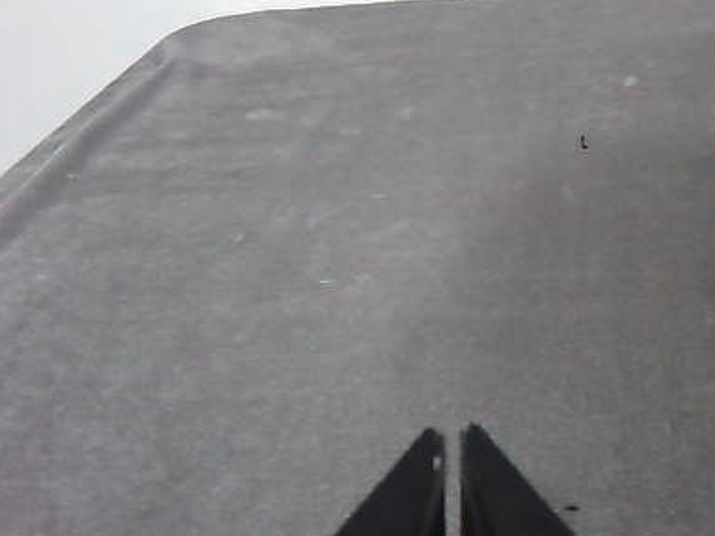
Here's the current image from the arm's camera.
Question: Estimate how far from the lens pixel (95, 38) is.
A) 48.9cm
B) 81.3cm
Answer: B

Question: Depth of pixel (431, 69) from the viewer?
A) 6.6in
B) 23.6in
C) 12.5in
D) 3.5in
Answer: B

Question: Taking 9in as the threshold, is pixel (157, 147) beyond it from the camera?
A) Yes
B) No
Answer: A

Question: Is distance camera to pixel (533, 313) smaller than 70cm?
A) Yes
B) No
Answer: A

